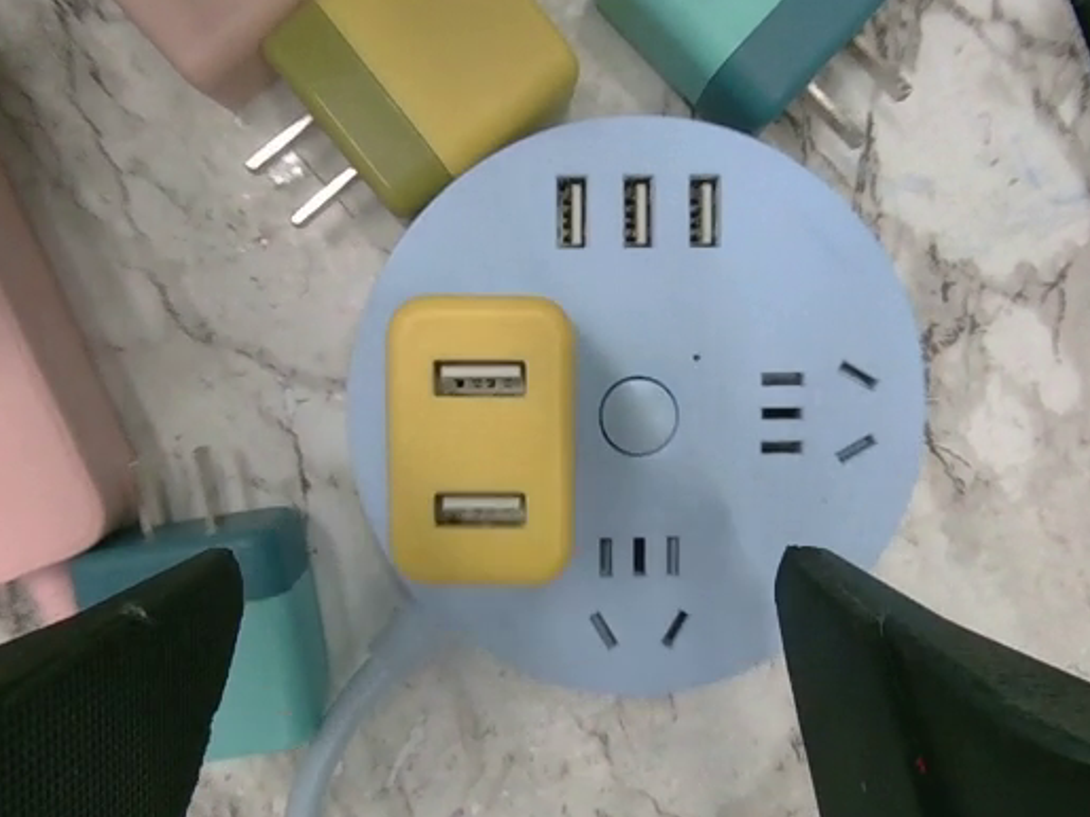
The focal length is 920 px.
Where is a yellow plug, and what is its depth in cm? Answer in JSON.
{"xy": [481, 350], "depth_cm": 12.3}
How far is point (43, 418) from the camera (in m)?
0.17
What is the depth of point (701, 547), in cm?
17.3
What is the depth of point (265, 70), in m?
0.17
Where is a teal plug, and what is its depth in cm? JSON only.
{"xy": [735, 11], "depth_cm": 16.4}
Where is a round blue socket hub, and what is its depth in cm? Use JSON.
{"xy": [748, 339], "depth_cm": 16.9}
